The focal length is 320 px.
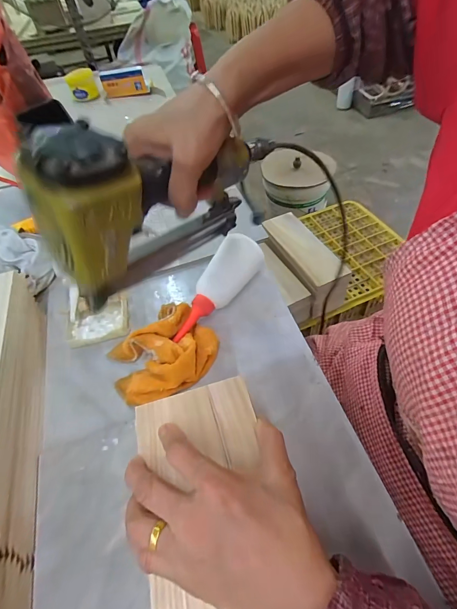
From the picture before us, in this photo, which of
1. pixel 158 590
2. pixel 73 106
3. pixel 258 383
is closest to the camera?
pixel 158 590

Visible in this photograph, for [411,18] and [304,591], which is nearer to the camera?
[304,591]

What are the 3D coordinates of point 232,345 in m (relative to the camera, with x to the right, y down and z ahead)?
(0.006, 0.049, 0.398)

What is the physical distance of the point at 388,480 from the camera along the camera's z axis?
299mm

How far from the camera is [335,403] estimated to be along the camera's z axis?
1.088 ft

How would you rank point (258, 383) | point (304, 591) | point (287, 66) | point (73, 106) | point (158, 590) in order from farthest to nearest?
point (73, 106), point (258, 383), point (287, 66), point (158, 590), point (304, 591)

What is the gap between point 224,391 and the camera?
0.291 meters

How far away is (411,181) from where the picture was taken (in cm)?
165.4

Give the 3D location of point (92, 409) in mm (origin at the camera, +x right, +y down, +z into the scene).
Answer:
(-150, 115, 363)

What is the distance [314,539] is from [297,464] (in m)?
0.111

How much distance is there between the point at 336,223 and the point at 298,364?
839mm

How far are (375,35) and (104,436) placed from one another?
17.44 inches

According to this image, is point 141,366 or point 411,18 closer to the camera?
point 411,18

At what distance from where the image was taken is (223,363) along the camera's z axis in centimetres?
38.5

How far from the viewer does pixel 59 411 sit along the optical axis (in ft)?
1.188

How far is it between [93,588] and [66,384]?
0.193 m

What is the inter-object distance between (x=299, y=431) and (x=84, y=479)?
212 mm

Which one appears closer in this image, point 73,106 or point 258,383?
point 258,383

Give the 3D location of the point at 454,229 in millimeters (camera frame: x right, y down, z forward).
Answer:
(125, -42, 169)

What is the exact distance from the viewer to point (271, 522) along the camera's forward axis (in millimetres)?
194

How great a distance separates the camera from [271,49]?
0.232m

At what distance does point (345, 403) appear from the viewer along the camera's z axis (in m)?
0.357

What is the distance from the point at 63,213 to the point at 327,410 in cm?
29.3
